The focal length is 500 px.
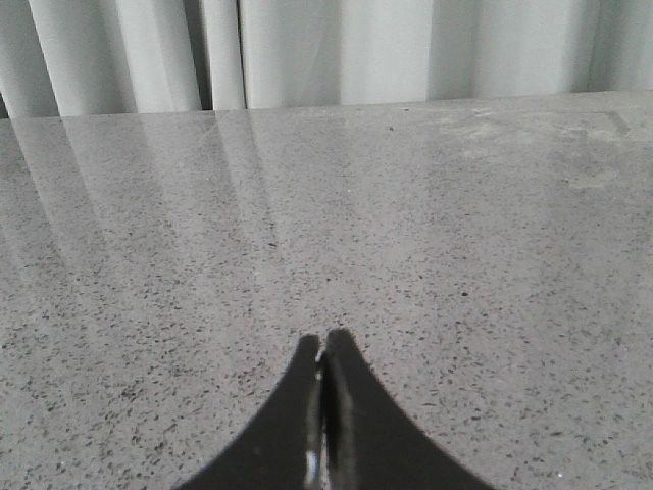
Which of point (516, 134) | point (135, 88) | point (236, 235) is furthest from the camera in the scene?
point (135, 88)

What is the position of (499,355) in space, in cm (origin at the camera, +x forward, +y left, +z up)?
(22.3, -7.8, -5.4)

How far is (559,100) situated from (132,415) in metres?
0.564

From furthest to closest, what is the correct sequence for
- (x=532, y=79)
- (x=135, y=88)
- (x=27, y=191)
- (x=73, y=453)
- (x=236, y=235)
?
1. (x=135, y=88)
2. (x=532, y=79)
3. (x=27, y=191)
4. (x=236, y=235)
5. (x=73, y=453)

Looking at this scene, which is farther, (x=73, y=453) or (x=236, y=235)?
(x=236, y=235)

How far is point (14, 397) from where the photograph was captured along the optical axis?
221 mm

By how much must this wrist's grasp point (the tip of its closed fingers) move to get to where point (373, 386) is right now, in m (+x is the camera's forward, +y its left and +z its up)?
(-0.028, -0.006, 0.005)

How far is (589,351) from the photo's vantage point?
222 mm

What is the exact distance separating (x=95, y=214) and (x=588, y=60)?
1.882 feet

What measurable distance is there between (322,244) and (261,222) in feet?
0.189

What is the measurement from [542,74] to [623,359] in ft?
1.566

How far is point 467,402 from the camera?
201 millimetres

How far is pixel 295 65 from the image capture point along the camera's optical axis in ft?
2.040

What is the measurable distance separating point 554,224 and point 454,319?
0.409ft

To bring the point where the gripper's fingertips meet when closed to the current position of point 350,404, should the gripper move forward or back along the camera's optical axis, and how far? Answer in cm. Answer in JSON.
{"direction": "back", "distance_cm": 3.5}

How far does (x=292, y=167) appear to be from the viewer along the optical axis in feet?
1.485

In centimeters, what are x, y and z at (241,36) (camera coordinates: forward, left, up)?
(61.1, 9.9, 23.8)

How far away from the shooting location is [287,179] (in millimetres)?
428

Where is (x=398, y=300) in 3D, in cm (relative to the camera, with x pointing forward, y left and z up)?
(26.4, -4.0, -3.5)

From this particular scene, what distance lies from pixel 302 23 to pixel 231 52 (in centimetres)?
9.4

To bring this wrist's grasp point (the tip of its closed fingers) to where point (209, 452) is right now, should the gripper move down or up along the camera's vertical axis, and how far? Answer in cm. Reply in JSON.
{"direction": "down", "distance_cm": 5.0}

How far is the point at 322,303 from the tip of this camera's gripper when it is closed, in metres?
0.149

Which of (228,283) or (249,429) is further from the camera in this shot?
(228,283)

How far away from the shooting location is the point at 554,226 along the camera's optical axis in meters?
0.324

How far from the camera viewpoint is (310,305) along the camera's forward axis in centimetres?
26.4

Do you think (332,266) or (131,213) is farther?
(131,213)

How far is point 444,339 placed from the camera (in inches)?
9.24
